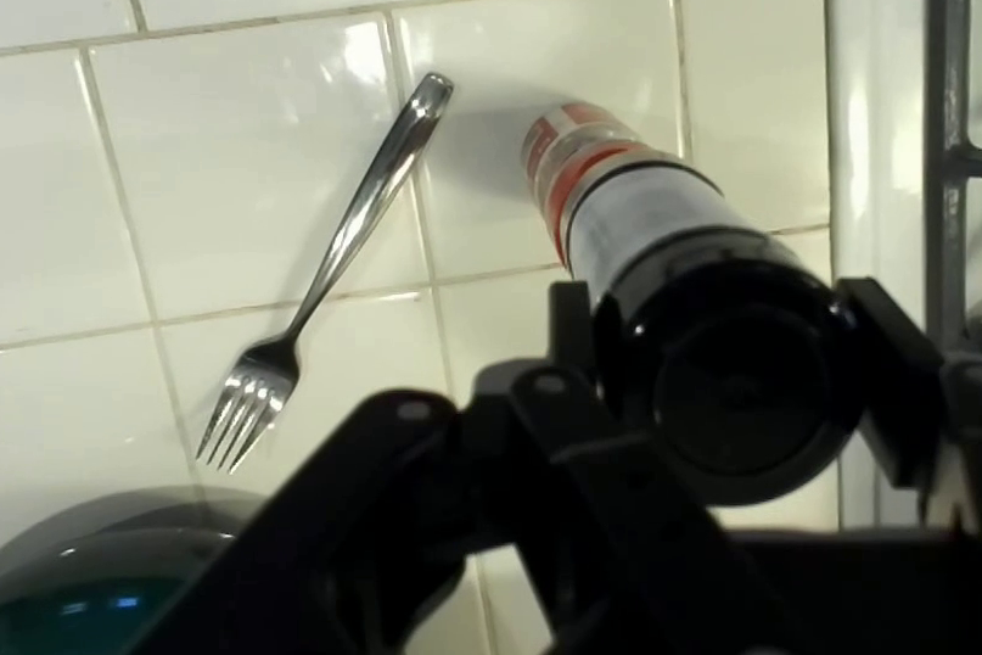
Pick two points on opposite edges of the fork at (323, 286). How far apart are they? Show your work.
Actual size ≈ 18.1 cm
Edge pixels: (207, 464), (453, 89)
Apparent size = √((453 − 207)² + (464 − 89)²) = 448 px
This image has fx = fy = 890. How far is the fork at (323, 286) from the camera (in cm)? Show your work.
Distance from the camera = focal length × actual size / apparent size = 890 × 18.1 / 448 = 36.0 cm
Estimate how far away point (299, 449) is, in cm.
37.6
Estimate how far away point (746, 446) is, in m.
0.150
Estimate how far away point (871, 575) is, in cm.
9.1
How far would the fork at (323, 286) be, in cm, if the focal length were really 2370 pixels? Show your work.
Distance from the camera = focal length × actual size / apparent size = 2370 × 18.1 / 448 = 95.8 cm
